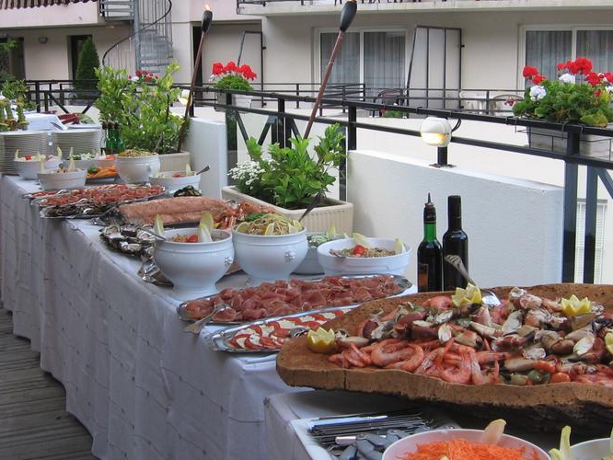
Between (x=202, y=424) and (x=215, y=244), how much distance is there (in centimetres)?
50

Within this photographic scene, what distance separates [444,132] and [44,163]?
233 cm

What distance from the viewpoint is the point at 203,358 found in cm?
209

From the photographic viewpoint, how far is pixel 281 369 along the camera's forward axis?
1.63m

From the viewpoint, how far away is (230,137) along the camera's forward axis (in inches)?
224

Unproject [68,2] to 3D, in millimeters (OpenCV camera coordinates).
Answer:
(-2029, -1941, 8015)

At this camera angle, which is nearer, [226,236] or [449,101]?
[226,236]

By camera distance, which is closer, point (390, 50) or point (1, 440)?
point (1, 440)

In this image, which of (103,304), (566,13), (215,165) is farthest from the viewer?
(566,13)

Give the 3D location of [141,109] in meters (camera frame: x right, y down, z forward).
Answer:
(-1.04, -0.76, 5.92)

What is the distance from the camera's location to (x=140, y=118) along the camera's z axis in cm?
579

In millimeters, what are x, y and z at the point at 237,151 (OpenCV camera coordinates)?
(-424, -480, 5717)

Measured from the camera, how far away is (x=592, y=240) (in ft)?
9.99

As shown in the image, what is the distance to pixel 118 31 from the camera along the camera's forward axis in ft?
77.0

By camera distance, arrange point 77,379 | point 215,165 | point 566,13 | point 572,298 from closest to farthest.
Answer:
point 572,298 → point 77,379 → point 215,165 → point 566,13

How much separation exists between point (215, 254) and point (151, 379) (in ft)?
1.33

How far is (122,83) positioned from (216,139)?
0.88 metres

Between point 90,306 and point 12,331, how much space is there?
77.8 inches

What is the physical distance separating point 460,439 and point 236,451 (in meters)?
0.71

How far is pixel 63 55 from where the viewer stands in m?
24.4

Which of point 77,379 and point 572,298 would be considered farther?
point 77,379

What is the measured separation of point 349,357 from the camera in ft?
5.26

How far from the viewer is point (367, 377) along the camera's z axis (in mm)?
1519
